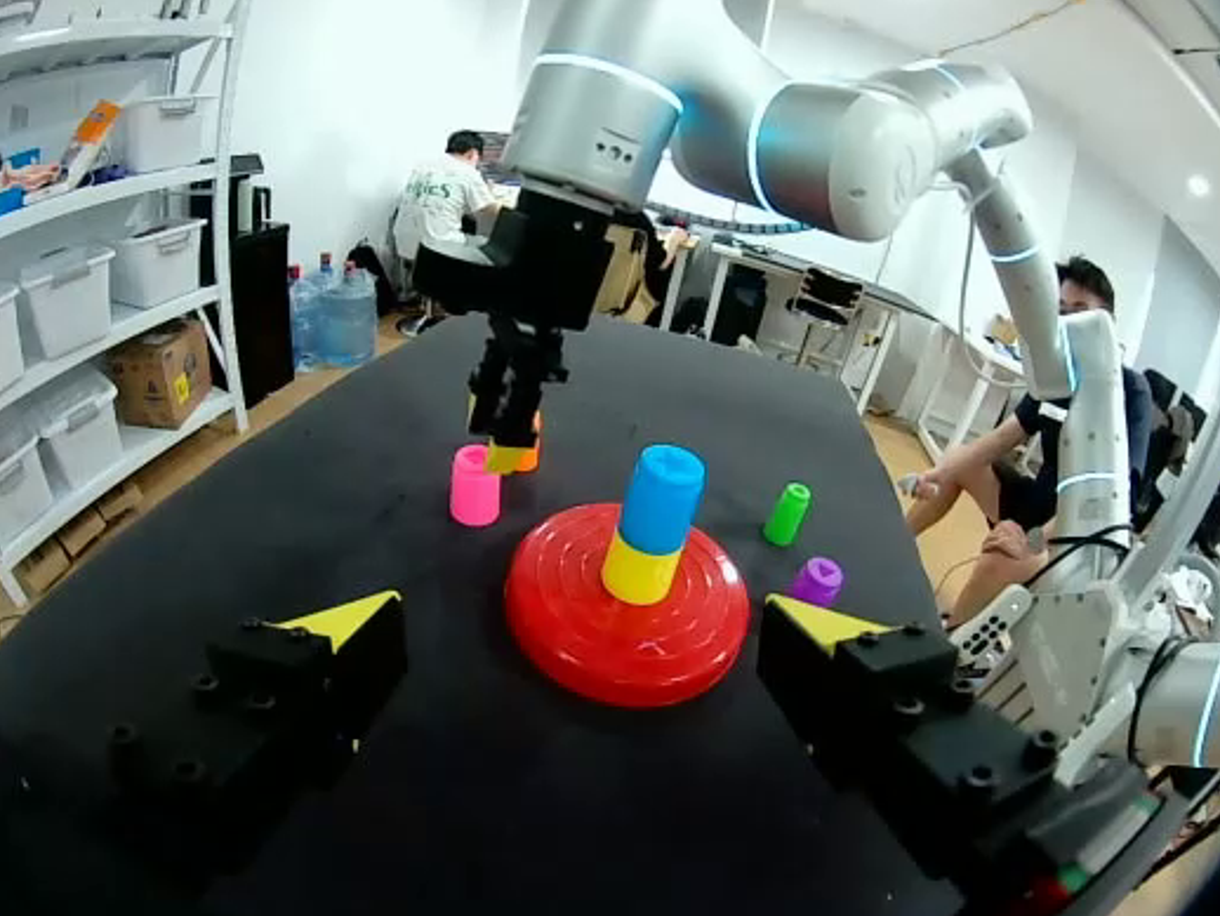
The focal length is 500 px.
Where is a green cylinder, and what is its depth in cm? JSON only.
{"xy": [790, 509], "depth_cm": 40.0}
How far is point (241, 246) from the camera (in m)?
1.423
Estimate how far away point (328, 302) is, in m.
1.952
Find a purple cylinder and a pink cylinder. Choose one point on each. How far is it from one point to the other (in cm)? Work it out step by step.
Purple cylinder: at (818, 585), depth ≈ 30.9 cm
Pink cylinder: at (476, 490), depth ≈ 37.1 cm
Gap across the image ≈ 25.5 cm
Depth gap = 37.1 - 30.9 = 6.2 cm
Distance = √(gap across the image² + depth gap²) = √(25.5² + 6.2²) = 26.2 cm
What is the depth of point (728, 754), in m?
0.235
